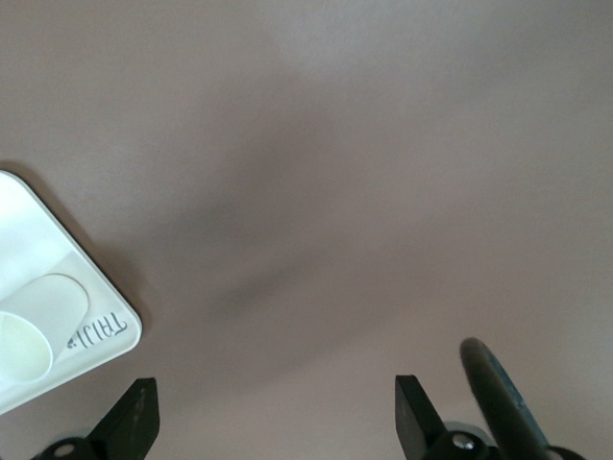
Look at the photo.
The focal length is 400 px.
### What's the camera's distance to the point at (213, 195)? Tell me briefly.
37 cm.

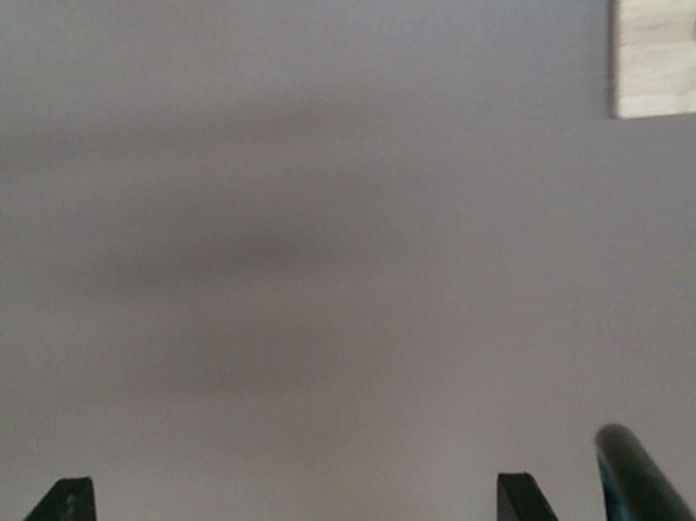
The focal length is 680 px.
### What's the camera's distance to the point at (494, 514)? Tell me briefly.
66 cm.

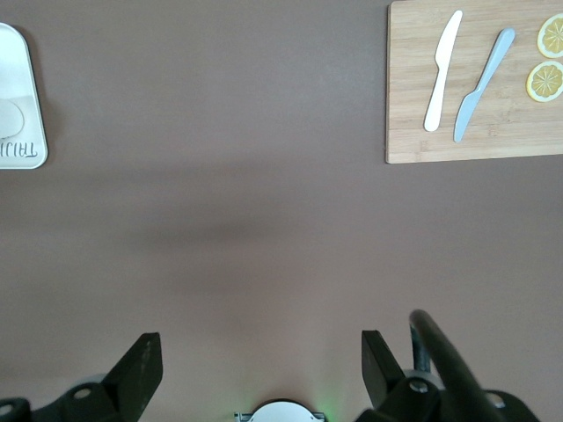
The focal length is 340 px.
### What's the camera's distance to the point at (539, 16)? Tell me briefly.
50 cm.

